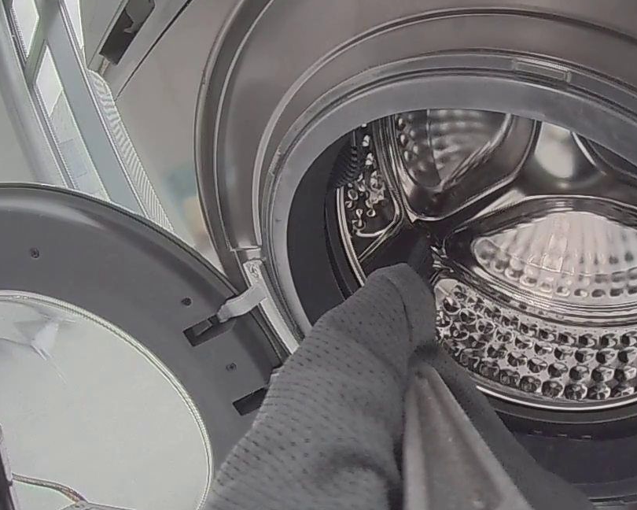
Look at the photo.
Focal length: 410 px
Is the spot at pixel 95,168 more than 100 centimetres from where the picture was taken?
yes
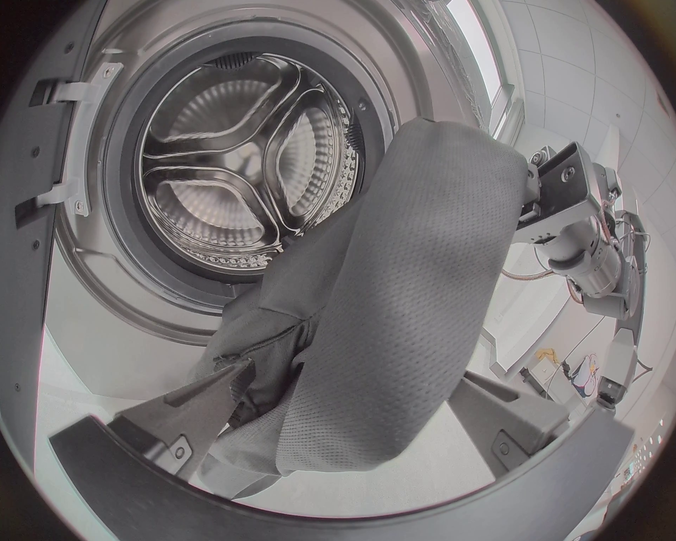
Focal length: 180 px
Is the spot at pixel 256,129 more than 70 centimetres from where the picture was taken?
no
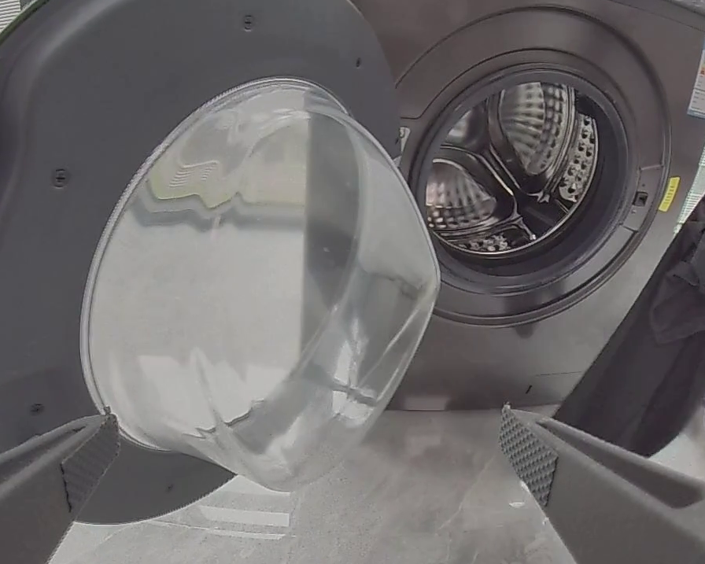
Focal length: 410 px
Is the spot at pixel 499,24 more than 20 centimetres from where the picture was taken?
yes
